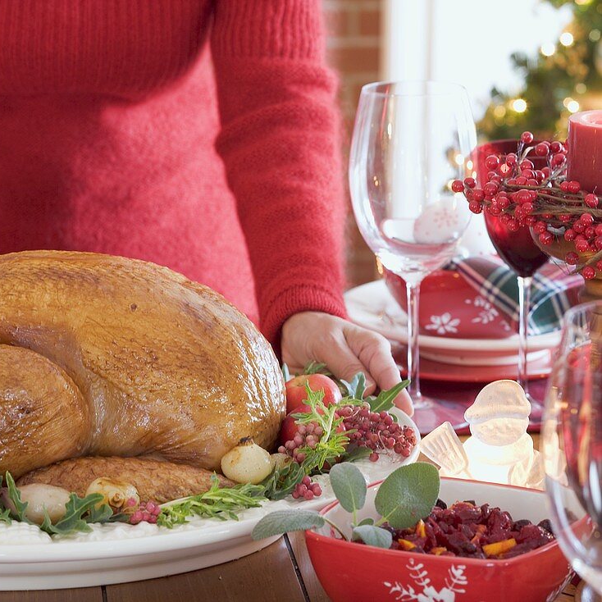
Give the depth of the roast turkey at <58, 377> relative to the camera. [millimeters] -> about 1074 mm
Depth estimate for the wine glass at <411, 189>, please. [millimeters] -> about 1249 mm
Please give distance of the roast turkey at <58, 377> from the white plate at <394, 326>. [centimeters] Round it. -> about 45 cm
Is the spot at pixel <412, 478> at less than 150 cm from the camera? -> yes
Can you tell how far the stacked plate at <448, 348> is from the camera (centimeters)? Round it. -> about 138 cm
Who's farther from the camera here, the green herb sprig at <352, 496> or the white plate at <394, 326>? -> the white plate
